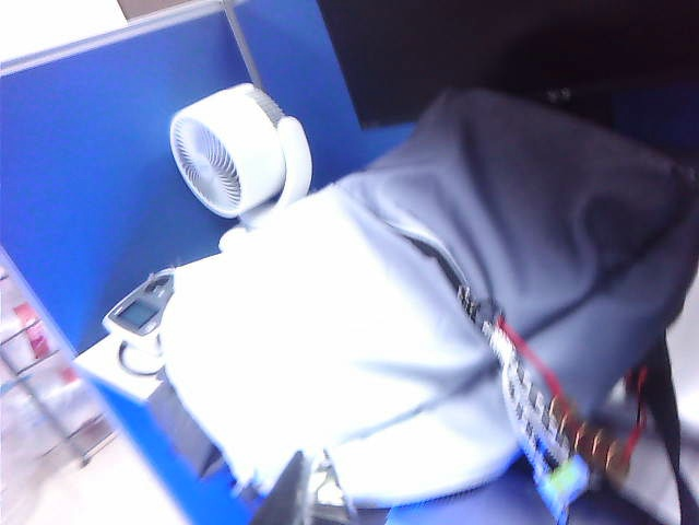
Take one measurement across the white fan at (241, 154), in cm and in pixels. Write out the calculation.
Real span ≈ 25.4 cm
Edges: (187, 182), (301, 125)
Span in pixels = √((301 - 187)² + (182 - 125)²) = 127 px
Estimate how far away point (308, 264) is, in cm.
44.8
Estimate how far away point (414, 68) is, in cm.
68.7
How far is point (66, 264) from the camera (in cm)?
85.0
